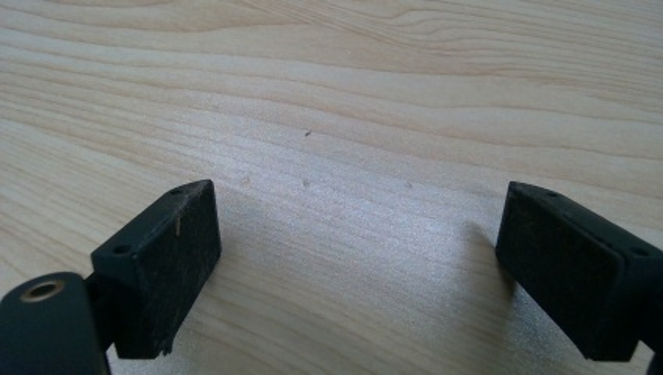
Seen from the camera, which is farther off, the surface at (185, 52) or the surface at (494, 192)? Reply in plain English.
Probably the surface at (185, 52).
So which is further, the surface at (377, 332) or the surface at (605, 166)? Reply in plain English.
The surface at (605, 166) is further.
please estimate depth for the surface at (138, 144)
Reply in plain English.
Looks like 12 centimeters.
